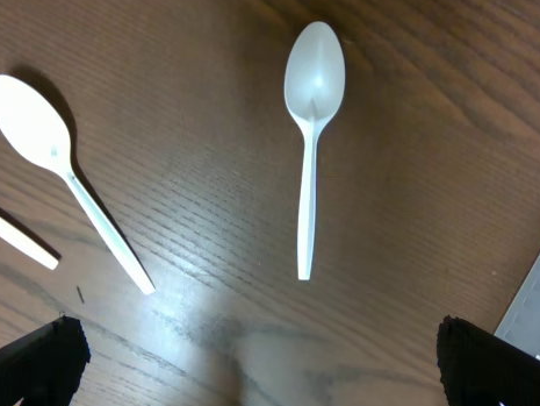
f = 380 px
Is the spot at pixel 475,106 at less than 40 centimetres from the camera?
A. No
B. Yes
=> B. Yes
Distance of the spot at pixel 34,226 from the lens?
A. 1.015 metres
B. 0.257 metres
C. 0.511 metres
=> B. 0.257 metres
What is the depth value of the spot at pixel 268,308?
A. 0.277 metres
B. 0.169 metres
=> A. 0.277 metres
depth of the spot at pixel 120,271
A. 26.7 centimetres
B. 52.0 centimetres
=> A. 26.7 centimetres
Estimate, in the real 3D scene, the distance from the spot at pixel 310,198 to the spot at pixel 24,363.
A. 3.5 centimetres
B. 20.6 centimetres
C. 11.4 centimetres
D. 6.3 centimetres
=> B. 20.6 centimetres
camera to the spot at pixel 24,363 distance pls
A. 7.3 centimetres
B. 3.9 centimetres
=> A. 7.3 centimetres
